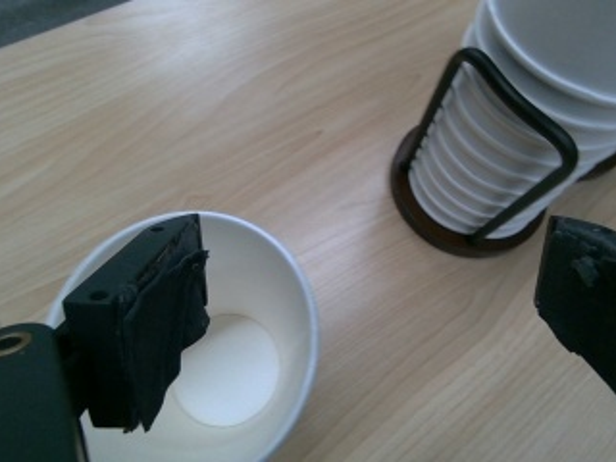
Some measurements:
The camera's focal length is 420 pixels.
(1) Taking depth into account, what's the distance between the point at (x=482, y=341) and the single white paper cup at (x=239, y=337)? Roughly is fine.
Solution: Around 14 centimeters.
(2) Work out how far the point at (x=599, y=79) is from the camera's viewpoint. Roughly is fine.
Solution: Around 14 centimeters.
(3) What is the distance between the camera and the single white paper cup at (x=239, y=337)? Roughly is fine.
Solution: Around 24 centimeters.
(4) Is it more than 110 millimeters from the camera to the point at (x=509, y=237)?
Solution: Yes.
